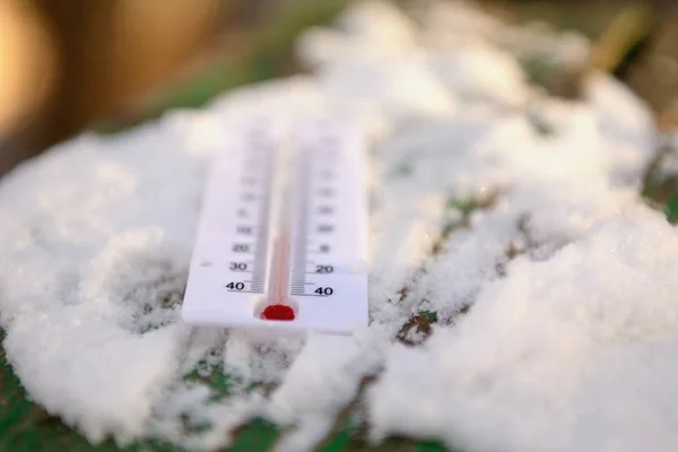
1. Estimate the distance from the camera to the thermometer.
21.0 cm
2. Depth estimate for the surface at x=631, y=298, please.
19.0 cm
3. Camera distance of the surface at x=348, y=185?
22.5 cm
